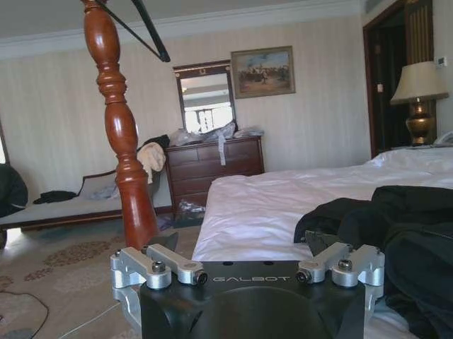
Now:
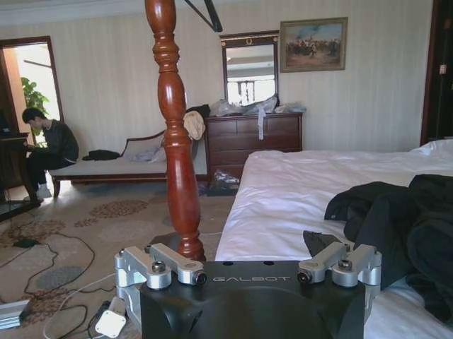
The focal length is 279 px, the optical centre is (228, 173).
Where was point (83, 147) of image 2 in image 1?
[33, 190]
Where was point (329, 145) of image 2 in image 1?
[290, 164]
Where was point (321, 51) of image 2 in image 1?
[272, 77]
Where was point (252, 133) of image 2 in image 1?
[214, 159]
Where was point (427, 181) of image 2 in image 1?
[389, 193]
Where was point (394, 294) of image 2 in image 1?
[377, 319]
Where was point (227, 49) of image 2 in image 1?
[182, 80]
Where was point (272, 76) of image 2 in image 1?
[228, 103]
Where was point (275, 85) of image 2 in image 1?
[232, 112]
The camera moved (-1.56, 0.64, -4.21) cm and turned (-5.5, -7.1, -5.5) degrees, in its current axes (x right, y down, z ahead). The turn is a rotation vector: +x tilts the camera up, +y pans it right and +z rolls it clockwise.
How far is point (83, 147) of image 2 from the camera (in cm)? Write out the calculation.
Match in image 1: (33, 190)
Lens distortion: small
Without the rotation = (33, 190) rotated by (5.5, 7.1, 5.5) degrees = (81, 147)
Disparity in x = 81 − 83 = -2 px, too small to triangulate
Depth by eye ≈ 415.6 cm
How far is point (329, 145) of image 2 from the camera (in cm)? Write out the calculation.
Match in image 1: (290, 164)
Lens distortion: small
Without the rotation = (290, 164) rotated by (5.5, 7.1, 5.5) degrees = (330, 144)
Disparity in x = 330 − 329 = 1 px, too small to triangulate
Depth by eye ≈ 376.0 cm
